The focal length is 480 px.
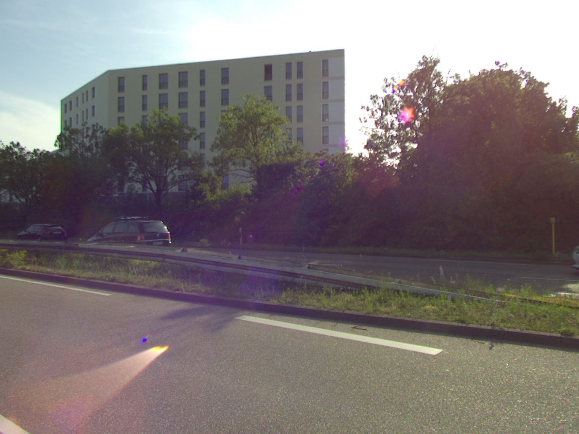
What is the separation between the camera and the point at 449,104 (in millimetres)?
25342

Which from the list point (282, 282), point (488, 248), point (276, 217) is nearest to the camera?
point (282, 282)

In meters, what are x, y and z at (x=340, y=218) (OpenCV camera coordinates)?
(2.56, 0.05, 24.60)

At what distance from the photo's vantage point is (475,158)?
21373mm

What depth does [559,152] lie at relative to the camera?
22.8 meters

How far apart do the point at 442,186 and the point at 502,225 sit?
11.6ft

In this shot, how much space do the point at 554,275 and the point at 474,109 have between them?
11.0 metres

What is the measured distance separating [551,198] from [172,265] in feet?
48.8

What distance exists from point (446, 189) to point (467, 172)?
1.19m

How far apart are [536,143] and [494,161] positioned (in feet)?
17.9

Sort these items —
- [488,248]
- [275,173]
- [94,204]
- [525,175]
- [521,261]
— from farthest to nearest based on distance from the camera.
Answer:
[94,204], [275,173], [488,248], [525,175], [521,261]

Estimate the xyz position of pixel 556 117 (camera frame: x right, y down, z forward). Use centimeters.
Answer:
(1423, -513, 2636)

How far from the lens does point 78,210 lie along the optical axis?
4428cm

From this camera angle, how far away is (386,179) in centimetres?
2428

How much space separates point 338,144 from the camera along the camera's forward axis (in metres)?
62.6

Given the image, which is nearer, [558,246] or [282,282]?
[282,282]

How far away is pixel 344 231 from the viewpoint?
25273 mm

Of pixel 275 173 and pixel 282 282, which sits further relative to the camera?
pixel 275 173

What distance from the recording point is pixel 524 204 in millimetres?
19918

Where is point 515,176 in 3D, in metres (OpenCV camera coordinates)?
(9.45, -1.67, 20.68)

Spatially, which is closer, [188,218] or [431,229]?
[431,229]

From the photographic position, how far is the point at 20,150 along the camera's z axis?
48329mm

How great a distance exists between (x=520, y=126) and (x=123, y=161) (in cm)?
2671
